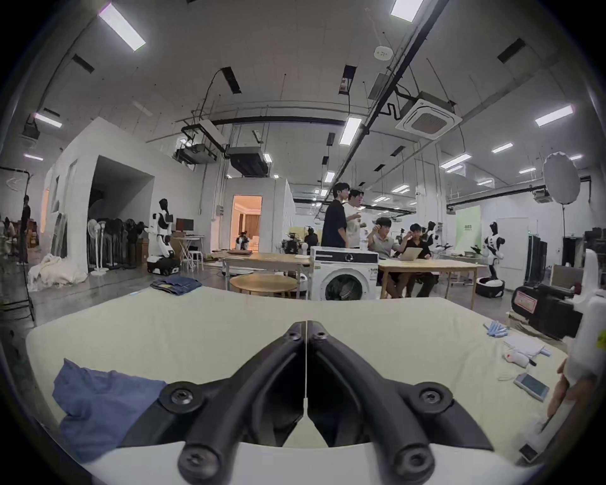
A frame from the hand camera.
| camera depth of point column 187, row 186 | 4.954 meters. |
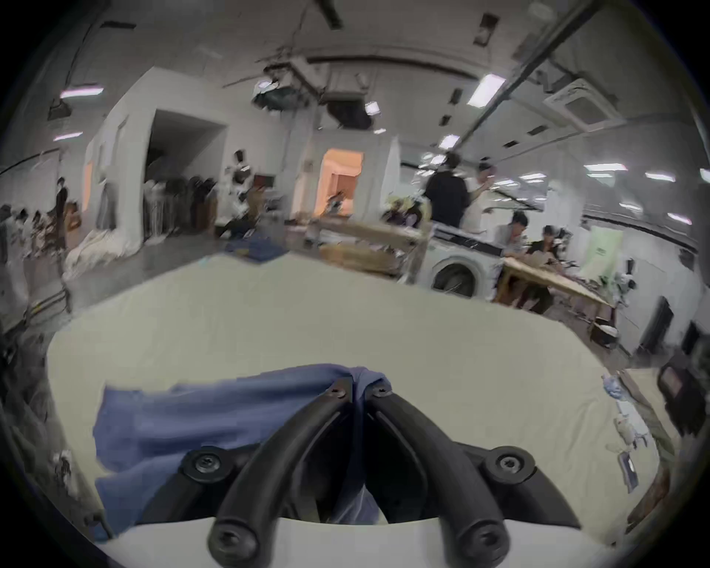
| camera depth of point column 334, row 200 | 3.332 meters. |
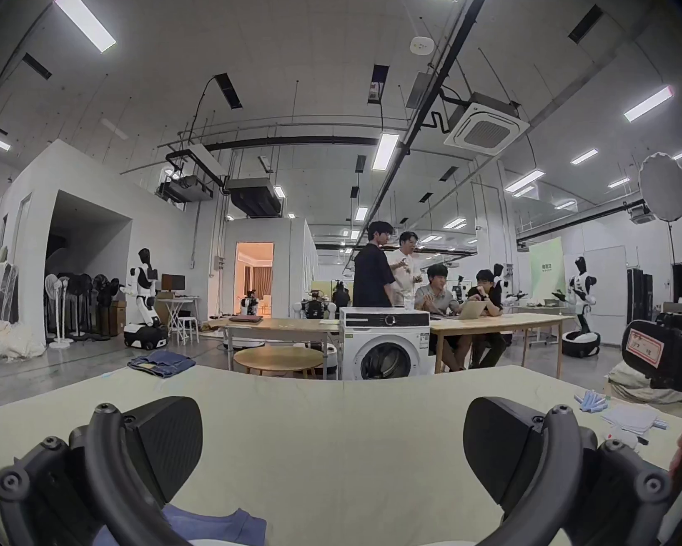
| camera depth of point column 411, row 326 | 1.496 meters. |
